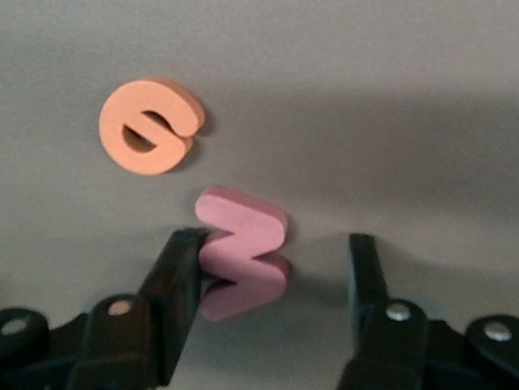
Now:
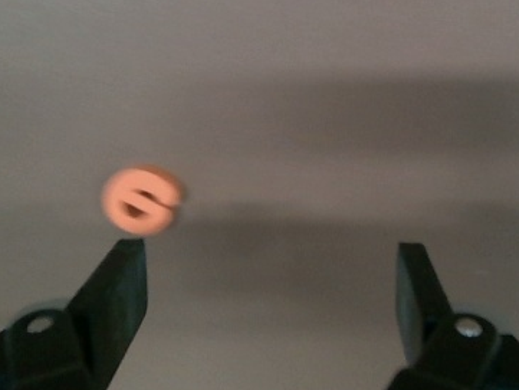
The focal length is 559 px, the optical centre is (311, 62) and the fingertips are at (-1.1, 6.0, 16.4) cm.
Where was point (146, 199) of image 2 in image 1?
[153, 122]
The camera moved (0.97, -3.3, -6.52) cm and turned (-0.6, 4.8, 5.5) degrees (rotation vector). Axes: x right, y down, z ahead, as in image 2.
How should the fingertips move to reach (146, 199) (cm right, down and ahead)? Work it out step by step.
In image 1: (153, 122)
Lens distortion: small
With the camera's turn undone = (153, 122) rotated by (0.6, -4.8, -5.5) degrees = (108, 135)
Parallax in y = 135 − 199 = -64 px
Pixels from centre = 135 − 62 = 73 px
Depth = (focal length × move down − pixels from centre × move ahead) / parallax = (559 × (-3.3) − 73 × (-6.52)) / (-64) = (-1844.7 − (-475.96)) / (-64) = -1368.74 / (-64) = 21.4 cm
Right of the camera = (x − centre x) × depth / focal length = (146 − 311) × 21.4 / 559 = -6.3 cm
Down from the camera = (y − centre y) × depth / focal length = (199 − 62) × 21.4 / 559 = 5.2 cm
Offset = (right, down, depth) − fingertips = (-6.3, 5.2, 21.4) − (-1.1, 6.0, 16.4) = (-5.2, -0.8, 5.0) cm
Between the fingers? no
